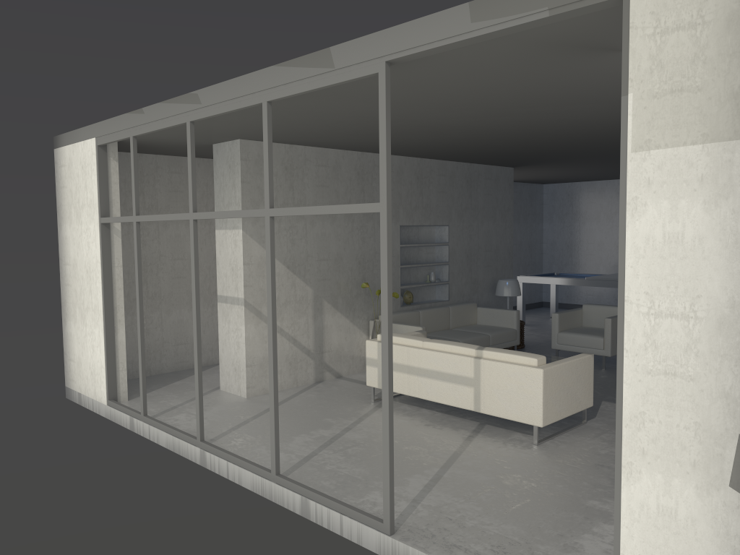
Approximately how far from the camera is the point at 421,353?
555 centimetres

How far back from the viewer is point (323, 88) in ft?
11.9

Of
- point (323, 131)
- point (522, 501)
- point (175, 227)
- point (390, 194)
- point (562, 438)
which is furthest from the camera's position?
point (175, 227)

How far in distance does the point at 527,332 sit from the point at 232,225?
5479 mm

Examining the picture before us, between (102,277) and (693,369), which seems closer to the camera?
(693,369)

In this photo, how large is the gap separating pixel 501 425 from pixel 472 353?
2.16 ft

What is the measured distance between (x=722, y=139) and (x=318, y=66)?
7.16 ft

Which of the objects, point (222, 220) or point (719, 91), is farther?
point (222, 220)

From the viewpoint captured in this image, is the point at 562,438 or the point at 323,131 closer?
the point at 562,438

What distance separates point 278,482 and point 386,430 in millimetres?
1121

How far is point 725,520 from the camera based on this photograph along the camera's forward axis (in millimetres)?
2201

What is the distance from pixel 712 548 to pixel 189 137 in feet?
13.1

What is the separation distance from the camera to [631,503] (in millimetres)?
2438

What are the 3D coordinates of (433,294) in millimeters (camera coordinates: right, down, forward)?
(849, 226, 8510)

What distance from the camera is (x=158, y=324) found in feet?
24.1

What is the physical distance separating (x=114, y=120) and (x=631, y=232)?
466 centimetres

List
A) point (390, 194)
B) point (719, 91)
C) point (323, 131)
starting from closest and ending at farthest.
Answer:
point (719, 91) < point (390, 194) < point (323, 131)

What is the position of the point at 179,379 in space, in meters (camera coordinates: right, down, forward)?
(-2.10, 1.13, 7.08)

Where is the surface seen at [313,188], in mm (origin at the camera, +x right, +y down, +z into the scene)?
(-589, -930, 6735)

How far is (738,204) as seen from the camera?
6.94 feet

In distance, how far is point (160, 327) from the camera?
7345mm

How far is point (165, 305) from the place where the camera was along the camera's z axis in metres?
7.38

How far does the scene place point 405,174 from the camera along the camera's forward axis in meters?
7.70
